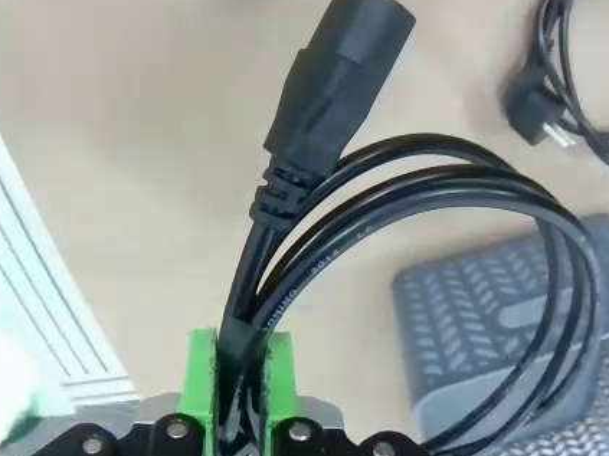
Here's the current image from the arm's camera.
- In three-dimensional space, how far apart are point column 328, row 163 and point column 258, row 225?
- A straight line from point column 328, row 163 to point column 258, row 225 would be 0.022 metres long.
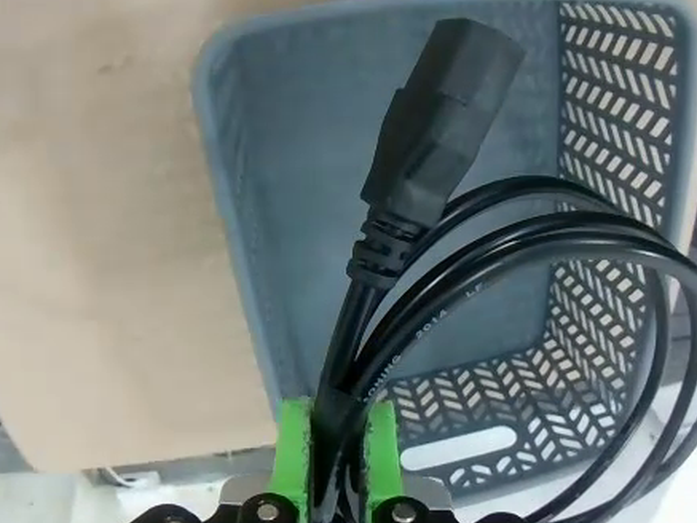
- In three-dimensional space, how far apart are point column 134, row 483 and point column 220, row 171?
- A straight line from point column 134, row 483 to point column 220, row 171 would be 1.530 metres long.
